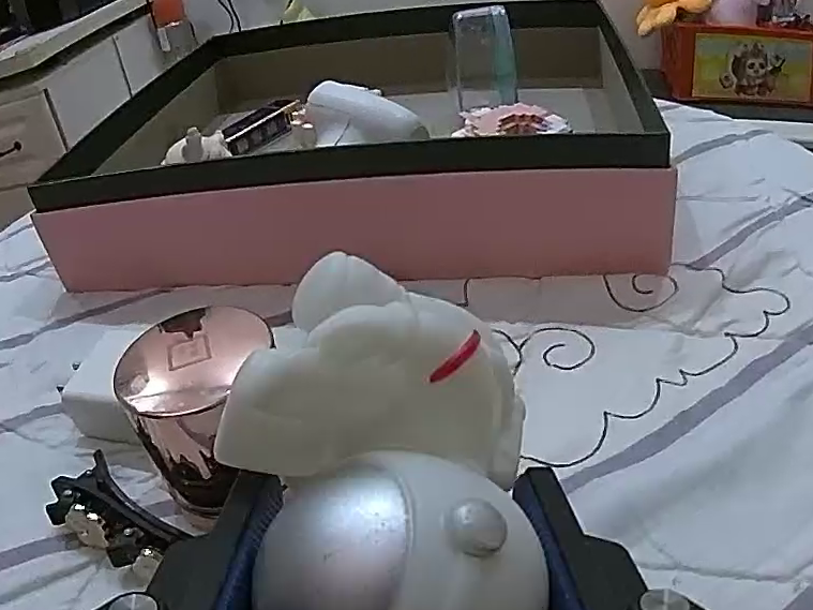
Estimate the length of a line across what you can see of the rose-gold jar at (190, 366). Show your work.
Real size ≈ 4.7 cm
Edges: (158, 470), (209, 306)
Size in pixels = √((209 − 158)² + (470 − 306)²) = 172 px
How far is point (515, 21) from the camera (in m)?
0.393
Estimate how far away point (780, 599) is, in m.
0.129
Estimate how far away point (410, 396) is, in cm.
10.1
